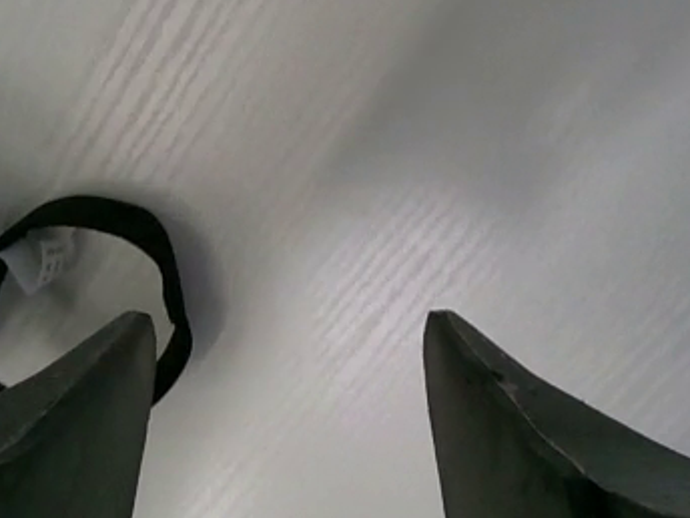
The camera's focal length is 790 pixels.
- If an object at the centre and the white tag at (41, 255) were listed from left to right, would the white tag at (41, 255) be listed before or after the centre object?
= before
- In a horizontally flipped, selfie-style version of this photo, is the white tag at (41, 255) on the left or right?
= right
